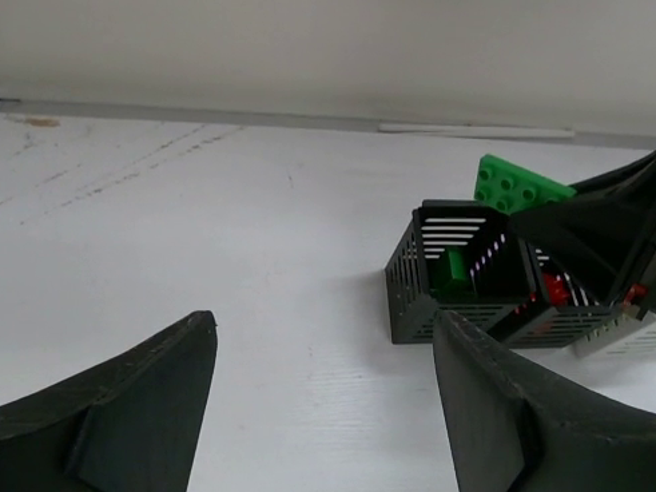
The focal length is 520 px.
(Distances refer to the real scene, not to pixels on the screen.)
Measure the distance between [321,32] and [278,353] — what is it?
11.49 inches

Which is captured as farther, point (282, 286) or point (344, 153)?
point (344, 153)

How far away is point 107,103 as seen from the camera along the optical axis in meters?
0.54

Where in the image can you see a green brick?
(452,272)

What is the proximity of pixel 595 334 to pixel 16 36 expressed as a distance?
57.0 cm

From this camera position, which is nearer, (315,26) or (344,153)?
(315,26)

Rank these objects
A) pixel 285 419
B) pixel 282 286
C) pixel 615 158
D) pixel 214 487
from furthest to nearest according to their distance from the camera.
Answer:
pixel 615 158
pixel 282 286
pixel 285 419
pixel 214 487

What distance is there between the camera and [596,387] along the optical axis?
0.46 meters

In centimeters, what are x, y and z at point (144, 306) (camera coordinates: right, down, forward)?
(-15.1, 5.0, 43.5)

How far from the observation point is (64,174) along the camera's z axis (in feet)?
1.58

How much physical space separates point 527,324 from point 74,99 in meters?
0.48

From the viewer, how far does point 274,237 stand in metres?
0.48

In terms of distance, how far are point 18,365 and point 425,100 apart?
1.508 feet

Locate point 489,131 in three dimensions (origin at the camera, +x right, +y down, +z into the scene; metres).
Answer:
(0.183, -0.129, 0.591)

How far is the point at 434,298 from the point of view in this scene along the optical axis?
1.184 feet

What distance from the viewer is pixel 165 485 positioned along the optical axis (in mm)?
107

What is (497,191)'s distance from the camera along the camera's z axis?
33.0 cm

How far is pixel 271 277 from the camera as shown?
0.46 metres
